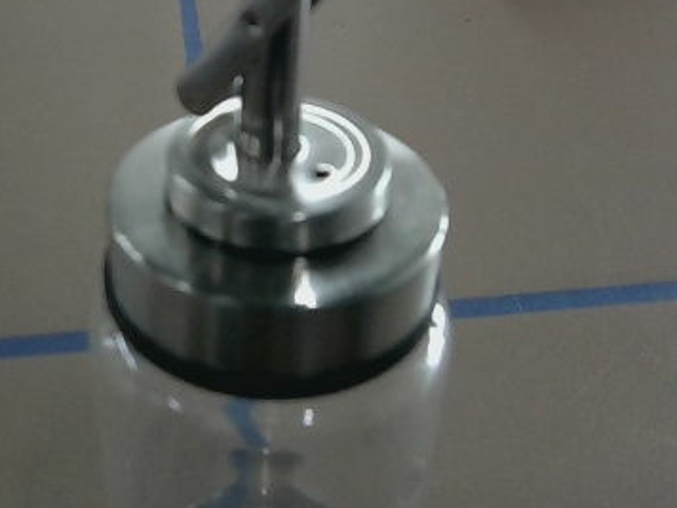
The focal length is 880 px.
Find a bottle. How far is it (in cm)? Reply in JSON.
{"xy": [272, 341], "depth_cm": 11.7}
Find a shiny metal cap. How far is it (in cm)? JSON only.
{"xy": [276, 248], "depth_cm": 11.8}
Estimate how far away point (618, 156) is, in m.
0.441
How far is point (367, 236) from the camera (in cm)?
12.5
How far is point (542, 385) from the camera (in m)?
0.319
